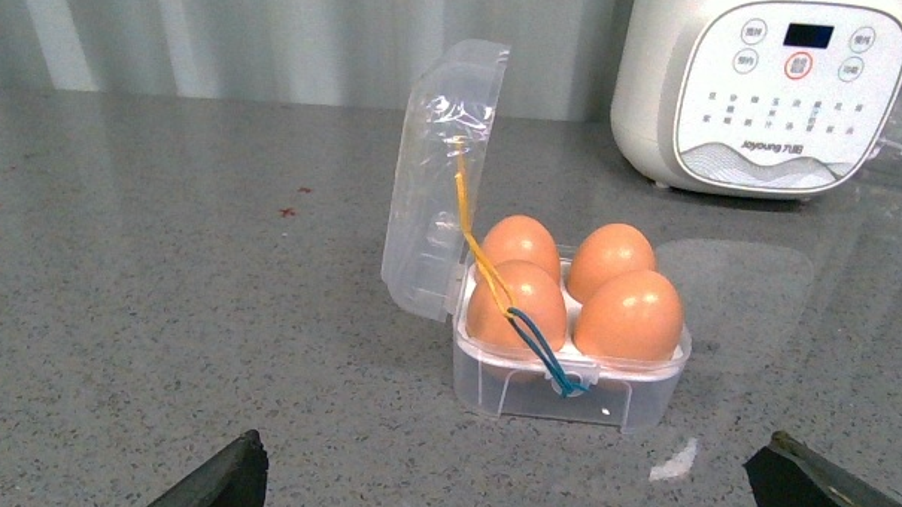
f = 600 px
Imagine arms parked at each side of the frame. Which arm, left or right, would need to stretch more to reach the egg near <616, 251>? left
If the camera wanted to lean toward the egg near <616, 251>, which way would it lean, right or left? right
